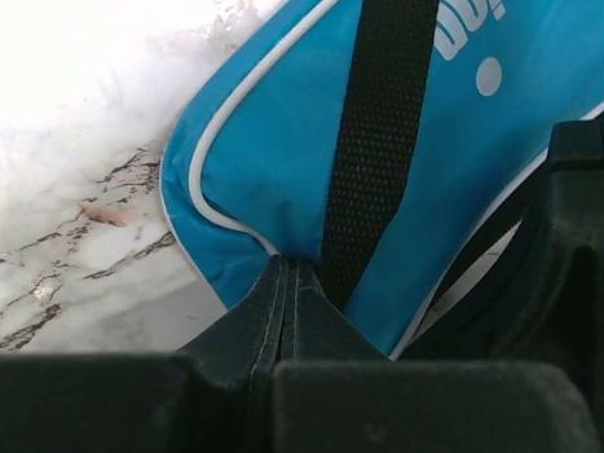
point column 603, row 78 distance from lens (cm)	16.5
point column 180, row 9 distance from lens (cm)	13.6
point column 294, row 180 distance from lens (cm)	14.4
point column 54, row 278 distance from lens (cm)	13.8
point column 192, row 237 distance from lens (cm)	14.5
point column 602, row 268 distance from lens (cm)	8.0
